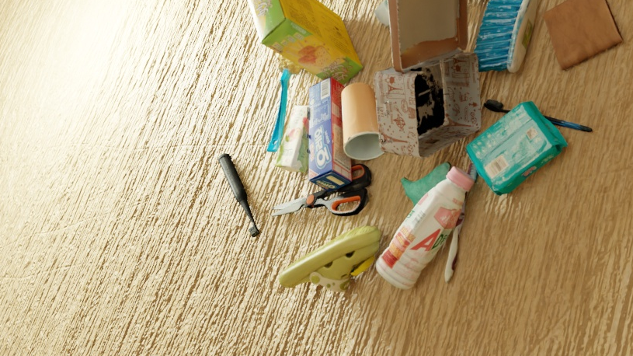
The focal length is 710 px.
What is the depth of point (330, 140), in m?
1.242
